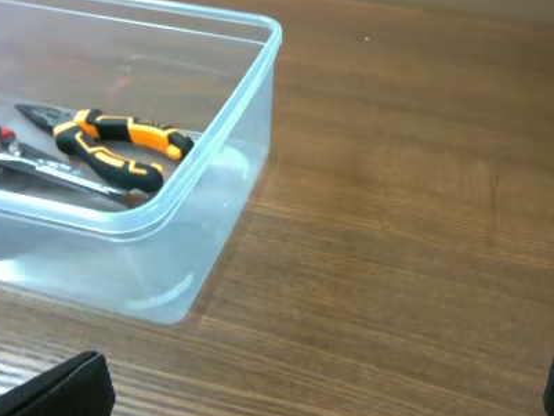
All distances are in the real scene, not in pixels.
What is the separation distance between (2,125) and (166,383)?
0.882 feet

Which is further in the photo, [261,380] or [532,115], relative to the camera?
[532,115]

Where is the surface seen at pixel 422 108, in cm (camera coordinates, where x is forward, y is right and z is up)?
(39.1, 13.1, 9.0)

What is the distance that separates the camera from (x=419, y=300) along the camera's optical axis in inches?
10.09

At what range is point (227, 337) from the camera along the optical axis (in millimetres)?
245

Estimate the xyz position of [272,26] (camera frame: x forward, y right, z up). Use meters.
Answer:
(0.276, -0.002, 0.110)

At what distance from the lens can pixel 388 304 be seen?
0.836 feet

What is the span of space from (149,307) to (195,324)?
0.026 meters

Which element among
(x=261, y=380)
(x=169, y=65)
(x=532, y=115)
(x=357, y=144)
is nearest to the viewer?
(x=261, y=380)

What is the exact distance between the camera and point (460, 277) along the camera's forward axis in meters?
0.266

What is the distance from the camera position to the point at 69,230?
0.183 m

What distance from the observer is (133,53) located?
334mm

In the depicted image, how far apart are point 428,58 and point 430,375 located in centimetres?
34.5

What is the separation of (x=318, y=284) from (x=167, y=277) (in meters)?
0.088

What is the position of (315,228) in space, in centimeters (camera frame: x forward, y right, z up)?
(29.7, 2.7, -1.4)

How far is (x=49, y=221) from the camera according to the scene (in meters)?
0.184

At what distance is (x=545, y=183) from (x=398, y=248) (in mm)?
140

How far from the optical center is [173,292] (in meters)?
0.239

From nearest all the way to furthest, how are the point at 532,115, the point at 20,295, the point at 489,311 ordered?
the point at 489,311
the point at 20,295
the point at 532,115

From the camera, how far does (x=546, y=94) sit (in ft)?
1.331

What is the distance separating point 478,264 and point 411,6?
1.313 ft

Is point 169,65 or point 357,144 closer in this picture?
point 169,65

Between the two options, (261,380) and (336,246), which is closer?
(261,380)
